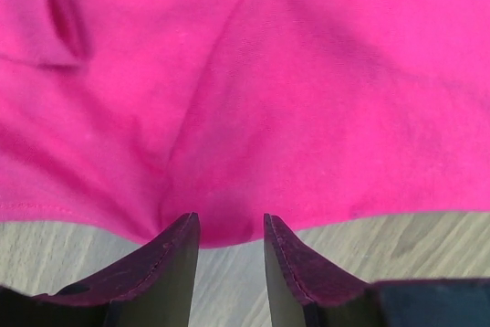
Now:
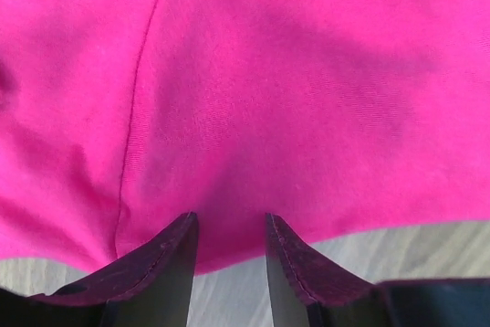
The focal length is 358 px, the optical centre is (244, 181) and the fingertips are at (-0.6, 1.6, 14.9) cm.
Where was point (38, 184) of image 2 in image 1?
[100, 144]
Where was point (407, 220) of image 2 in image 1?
[408, 208]
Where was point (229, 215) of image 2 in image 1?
[262, 194]
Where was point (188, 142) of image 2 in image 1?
[239, 125]
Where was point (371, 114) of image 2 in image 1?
[393, 116]
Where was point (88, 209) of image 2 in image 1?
[141, 175]
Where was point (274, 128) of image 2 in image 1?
[313, 120]
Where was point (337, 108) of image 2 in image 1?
[366, 109]
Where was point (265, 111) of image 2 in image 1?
[309, 105]
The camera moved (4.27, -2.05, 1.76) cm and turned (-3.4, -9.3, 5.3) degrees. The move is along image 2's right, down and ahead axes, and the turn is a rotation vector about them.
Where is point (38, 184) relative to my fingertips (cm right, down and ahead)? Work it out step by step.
In image 1: (100, 144)
Lens distortion: small
With the camera's turn undone = (100, 144) rotated by (3.4, 9.3, -5.3) degrees = (160, 135)
Shift in x = 160 - 38 = 122 px
Pixels from centre = 160 - 244 = -84 px
Depth = (focal length * move right - pixels from centre * move ahead) / shift = (358 * 4.27 - (-84) * 1.76) / 122 = (1528.66 - (-147.84)) / 122 = 1676.5 / 122 = 13.7 cm
Right of the camera = (x - centre x) * depth / focal length = (38 - 244) * 13.7 / 358 = -7.9 cm
Down from the camera = (y - centre y) * depth / focal length = (184 - 181) * 13.7 / 358 = 0.1 cm
Offset = (right, down, depth) - fingertips = (-7.9, 0.1, 13.7) - (-0.6, 1.6, 14.9) = (-7.3, -1.5, -1.2) cm
Is that point where the fingertips would close? no
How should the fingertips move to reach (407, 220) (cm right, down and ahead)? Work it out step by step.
In image 1: (408, 208)
Lens distortion: small
With the camera's turn undone = (408, 208) rotated by (3.4, 9.3, -5.3) degrees = (485, 169)
Shift in x = 485 - 407 = 78 px
Pixels from centre = 485 - 244 = 241 px
Depth = (focal length * move right - pixels from centre * move ahead) / shift = (358 * 4.27 - 241 * 1.76) / 78 = (1528.66 - 424.16) / 78 = 1104.5 / 78 = 14.2 cm
Right of the camera = (x - centre x) * depth / focal length = (407 - 244) * 14.2 / 358 = 6.5 cm
Down from the camera = (y - centre y) * depth / focal length = (220 - 181) * 14.2 / 358 = 1.5 cm
Offset = (right, down, depth) - fingertips = (6.5, 1.5, 14.2) - (-0.6, 1.6, 14.9) = (7.1, -0.1, -0.7) cm
Is that point where the fingertips would close? no
